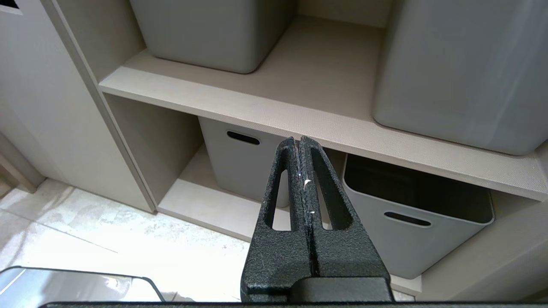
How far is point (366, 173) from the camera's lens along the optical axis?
809 millimetres

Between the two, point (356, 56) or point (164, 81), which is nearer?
point (164, 81)

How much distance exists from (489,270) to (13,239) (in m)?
1.11

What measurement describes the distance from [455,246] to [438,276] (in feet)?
0.40

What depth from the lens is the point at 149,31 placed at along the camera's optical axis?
1.678 feet

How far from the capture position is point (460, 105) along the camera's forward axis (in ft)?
1.19

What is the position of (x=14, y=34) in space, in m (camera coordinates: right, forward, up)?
(-0.414, 0.445, 0.189)

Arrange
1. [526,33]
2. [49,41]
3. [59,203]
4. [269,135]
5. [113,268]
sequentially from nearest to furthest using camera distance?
[526,33], [49,41], [269,135], [113,268], [59,203]

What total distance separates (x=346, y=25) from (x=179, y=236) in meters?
0.72

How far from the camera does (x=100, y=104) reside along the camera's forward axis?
20.57 inches

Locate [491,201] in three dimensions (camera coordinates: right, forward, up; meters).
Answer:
(0.375, 0.474, -0.084)

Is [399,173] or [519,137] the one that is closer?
[519,137]

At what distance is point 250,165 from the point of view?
691 millimetres

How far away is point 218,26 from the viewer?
46.2cm

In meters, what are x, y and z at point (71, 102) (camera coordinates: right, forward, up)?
(-0.389, 0.533, 0.096)

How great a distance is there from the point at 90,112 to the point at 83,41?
0.14 metres

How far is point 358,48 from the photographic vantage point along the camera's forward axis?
619 mm

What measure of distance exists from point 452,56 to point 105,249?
87.2 centimetres

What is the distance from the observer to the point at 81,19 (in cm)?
44.1

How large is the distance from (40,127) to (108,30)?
332 millimetres

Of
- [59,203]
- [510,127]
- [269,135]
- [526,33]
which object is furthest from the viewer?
[59,203]

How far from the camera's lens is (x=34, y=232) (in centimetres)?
77.4

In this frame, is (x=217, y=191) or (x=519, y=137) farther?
(x=217, y=191)
